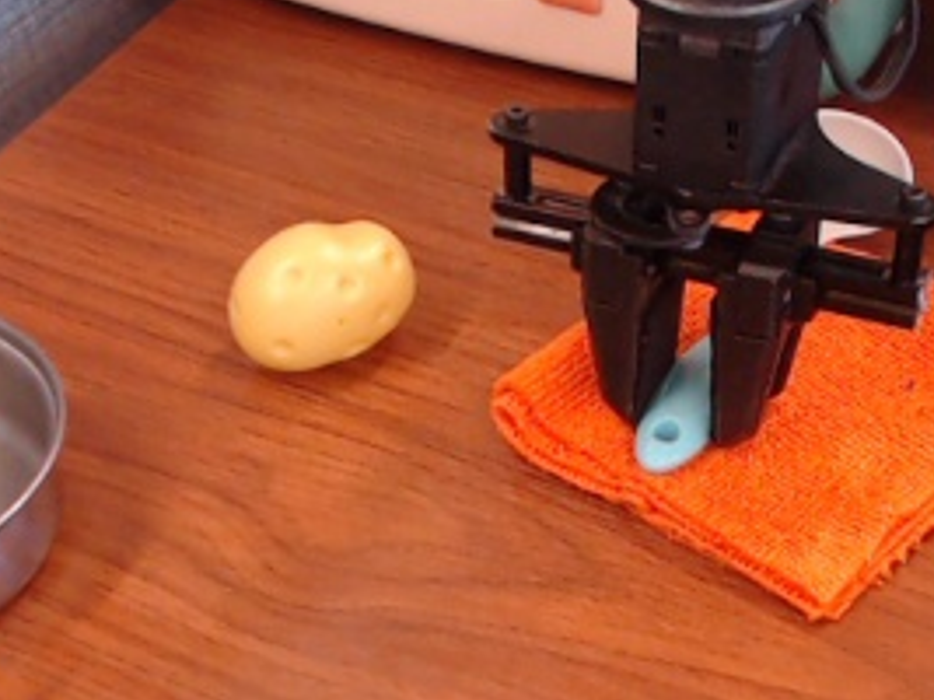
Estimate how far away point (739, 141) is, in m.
0.445
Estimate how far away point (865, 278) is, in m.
0.461
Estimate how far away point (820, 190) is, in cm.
45.4
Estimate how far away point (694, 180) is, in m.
0.454
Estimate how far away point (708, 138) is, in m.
0.447
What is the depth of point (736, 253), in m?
0.469
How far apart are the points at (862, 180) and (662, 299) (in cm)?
5.9
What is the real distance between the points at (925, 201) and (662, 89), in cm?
6.0
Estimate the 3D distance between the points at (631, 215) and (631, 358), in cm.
3.4
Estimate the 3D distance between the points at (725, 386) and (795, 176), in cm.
5.1
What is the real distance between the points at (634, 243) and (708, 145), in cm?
3.2
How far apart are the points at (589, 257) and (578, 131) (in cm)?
2.8
